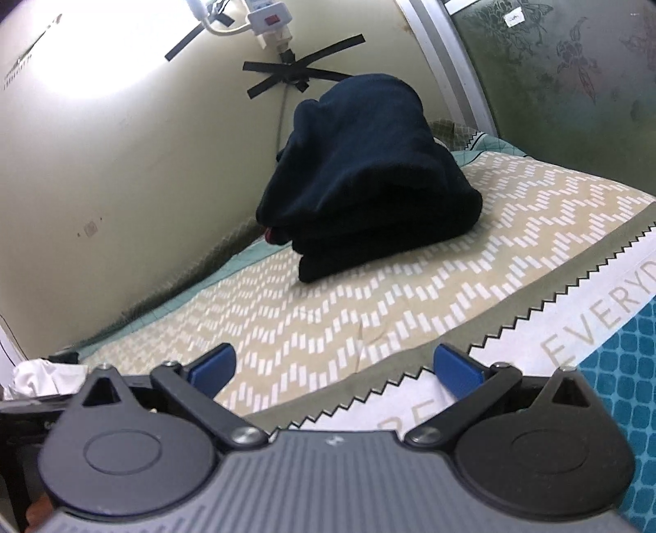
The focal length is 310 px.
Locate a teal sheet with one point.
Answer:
[632,369]

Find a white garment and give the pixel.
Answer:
(44, 376)

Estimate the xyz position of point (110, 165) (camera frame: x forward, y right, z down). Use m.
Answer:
(0.443, -0.441, -0.212)

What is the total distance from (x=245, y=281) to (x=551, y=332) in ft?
1.144

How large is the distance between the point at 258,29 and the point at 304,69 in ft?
0.378

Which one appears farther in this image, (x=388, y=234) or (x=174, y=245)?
(x=174, y=245)

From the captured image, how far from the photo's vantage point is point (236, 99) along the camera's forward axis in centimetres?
45.2

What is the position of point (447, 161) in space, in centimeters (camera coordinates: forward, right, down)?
(23.3, 9.2, -9.5)

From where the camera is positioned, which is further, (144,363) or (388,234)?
(144,363)

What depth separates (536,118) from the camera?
1.093ft

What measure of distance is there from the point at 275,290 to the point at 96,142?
0.504 meters

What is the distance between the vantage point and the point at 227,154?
0.490 metres

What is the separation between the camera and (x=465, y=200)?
22.4 centimetres

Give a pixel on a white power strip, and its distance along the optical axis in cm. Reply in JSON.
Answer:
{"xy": [269, 18], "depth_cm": 34.7}

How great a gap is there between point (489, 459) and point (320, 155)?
0.300 metres

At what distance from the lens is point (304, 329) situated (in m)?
0.231

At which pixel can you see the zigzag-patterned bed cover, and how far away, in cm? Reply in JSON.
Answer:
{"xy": [369, 295], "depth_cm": 22.7}

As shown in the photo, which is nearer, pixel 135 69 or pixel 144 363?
pixel 144 363

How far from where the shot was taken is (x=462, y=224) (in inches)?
9.19

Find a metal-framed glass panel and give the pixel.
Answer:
(553, 74)

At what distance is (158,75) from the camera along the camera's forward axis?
1.307ft

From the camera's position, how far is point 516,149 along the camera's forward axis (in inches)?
15.79
